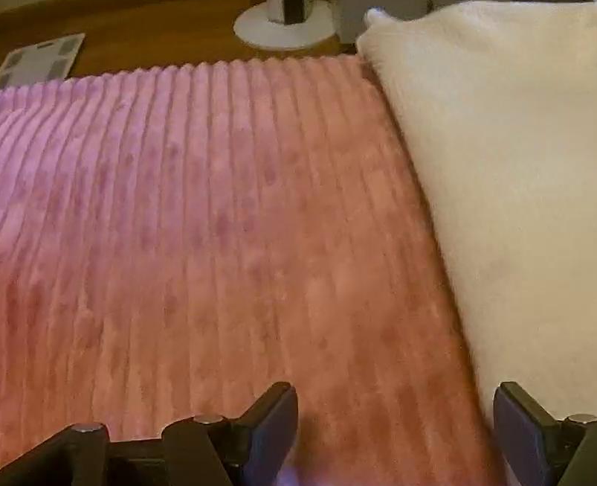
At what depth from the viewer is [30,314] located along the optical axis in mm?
226

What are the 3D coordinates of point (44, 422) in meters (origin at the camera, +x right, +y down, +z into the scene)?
(-0.102, 0.068, 0.194)

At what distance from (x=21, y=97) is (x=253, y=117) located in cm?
18.3

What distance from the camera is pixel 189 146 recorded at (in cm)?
28.2

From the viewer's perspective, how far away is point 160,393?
0.20 metres

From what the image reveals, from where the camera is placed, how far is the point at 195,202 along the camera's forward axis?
0.837 feet

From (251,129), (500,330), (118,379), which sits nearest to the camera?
(500,330)

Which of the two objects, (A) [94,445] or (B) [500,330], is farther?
(B) [500,330]

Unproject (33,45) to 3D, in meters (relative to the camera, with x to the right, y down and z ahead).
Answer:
(-0.813, -0.580, 1.452)

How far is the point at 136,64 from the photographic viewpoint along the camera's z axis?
1328 mm

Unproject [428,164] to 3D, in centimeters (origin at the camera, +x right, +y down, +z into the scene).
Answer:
(5.5, -3.4, 23.1)

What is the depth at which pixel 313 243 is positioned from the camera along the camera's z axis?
0.783 feet

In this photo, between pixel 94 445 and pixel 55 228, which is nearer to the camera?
pixel 94 445

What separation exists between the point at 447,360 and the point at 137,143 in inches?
7.67

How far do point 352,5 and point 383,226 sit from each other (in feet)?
3.46

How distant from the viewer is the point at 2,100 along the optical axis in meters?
0.35

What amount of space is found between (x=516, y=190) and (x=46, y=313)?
0.20m

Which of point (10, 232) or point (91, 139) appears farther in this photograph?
point (91, 139)

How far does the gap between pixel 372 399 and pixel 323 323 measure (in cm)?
3.7

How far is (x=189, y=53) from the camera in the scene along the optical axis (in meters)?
1.34

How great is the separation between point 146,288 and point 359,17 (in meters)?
1.10

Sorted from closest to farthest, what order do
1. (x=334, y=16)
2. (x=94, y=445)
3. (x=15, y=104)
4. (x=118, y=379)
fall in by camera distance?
(x=94, y=445) < (x=118, y=379) < (x=15, y=104) < (x=334, y=16)

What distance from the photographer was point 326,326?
0.692 feet
